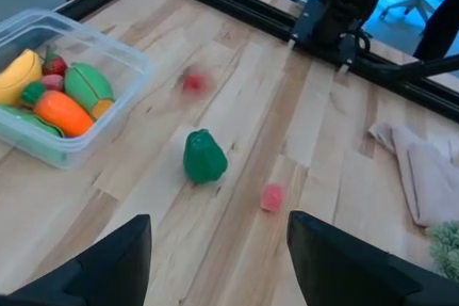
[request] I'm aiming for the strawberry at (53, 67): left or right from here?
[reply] left
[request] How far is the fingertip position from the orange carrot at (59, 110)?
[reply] 30.5 centimeters
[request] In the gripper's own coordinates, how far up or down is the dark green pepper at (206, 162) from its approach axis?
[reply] 6.5 centimeters down
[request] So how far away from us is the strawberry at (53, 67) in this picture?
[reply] 41.7 centimeters
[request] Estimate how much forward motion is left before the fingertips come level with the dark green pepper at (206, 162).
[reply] 25.1 centimeters
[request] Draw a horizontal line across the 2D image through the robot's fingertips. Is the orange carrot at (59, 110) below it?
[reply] no
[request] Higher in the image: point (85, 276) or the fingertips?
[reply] the fingertips
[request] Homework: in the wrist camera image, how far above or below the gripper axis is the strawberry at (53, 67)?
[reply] 2.7 centimeters up
